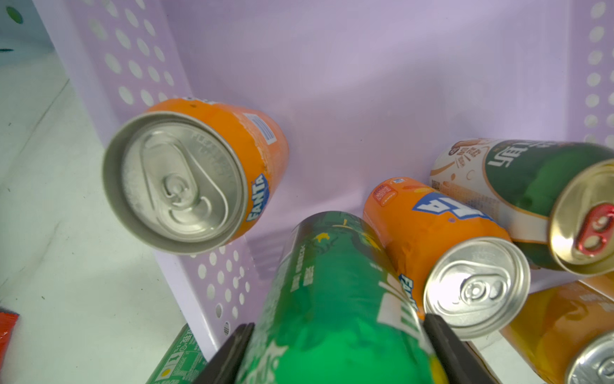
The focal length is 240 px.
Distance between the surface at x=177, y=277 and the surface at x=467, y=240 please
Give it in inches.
6.1 inches.
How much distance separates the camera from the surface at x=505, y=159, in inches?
5.1 inches.
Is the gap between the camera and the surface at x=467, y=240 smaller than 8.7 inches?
Yes.
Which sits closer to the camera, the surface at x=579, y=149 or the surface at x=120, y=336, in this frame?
The surface at x=579, y=149.
